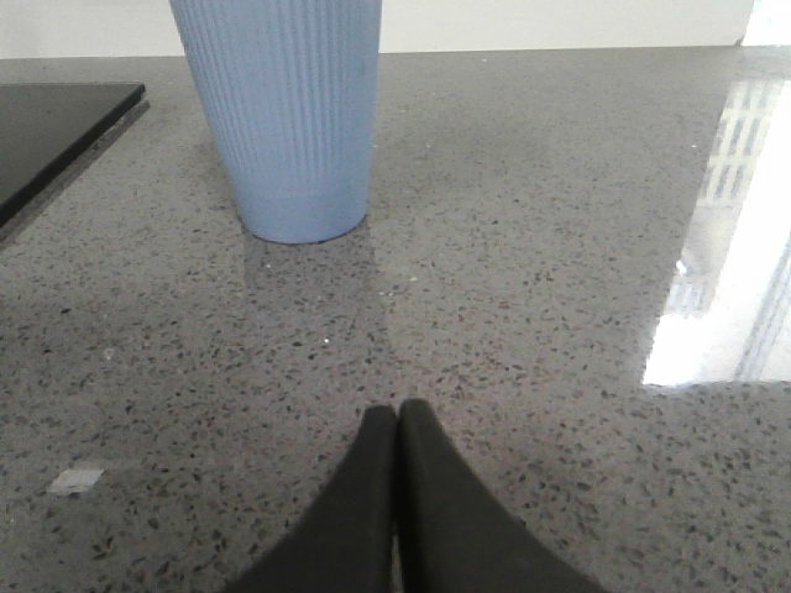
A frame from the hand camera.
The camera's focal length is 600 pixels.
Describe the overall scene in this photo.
A pale blue, ribbed, tapered container stands on a glossy, speckled grey stone surface, with a flat dark object at the left edge. Bright light reflects off the surface on the right. A dark, blurry shape, likely part of the gripper, rises from the bottom of the view.
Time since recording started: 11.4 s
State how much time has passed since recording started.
11.4 seconds
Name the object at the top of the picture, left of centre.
It is a pale blue, ribbed container that looks like a cup.
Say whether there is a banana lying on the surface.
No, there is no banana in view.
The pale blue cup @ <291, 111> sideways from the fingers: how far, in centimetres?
left: 3.7
